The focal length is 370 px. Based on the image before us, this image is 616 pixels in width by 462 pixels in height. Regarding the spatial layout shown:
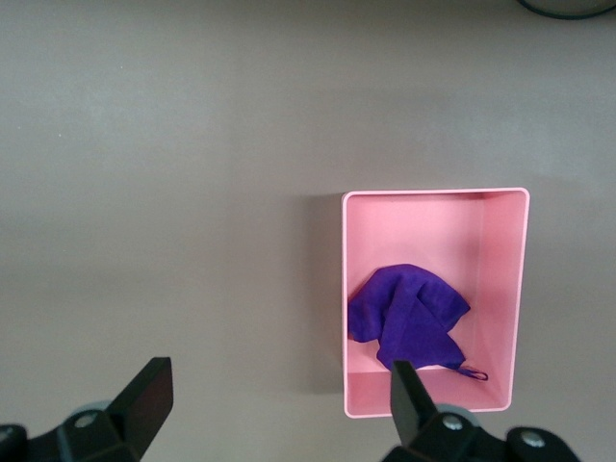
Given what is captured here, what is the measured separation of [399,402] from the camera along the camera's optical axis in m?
0.133

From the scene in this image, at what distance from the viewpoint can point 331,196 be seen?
1.869 ft

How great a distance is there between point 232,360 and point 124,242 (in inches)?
10.04

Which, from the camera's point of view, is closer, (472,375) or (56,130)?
(56,130)

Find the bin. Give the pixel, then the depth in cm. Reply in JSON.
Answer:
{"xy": [435, 192], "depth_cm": 52.1}

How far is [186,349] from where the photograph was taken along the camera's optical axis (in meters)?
0.606

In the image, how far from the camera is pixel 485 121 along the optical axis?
0.557 metres

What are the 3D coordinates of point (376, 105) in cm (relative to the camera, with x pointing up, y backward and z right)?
(18.7, -54.7, 9.8)

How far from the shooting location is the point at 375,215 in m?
0.576

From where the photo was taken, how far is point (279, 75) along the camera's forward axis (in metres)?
0.534

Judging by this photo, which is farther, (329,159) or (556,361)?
(556,361)

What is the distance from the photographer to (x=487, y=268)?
22.83 inches

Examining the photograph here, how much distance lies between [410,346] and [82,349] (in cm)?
53.1

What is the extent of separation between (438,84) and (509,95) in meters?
0.110

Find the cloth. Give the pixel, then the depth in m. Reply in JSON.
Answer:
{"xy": [409, 312], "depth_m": 0.573}

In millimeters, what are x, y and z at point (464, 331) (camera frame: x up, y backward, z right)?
(-165, -619, 257)

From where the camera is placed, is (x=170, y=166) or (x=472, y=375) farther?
(x=472, y=375)

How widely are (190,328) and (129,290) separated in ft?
0.369

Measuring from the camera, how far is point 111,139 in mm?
541
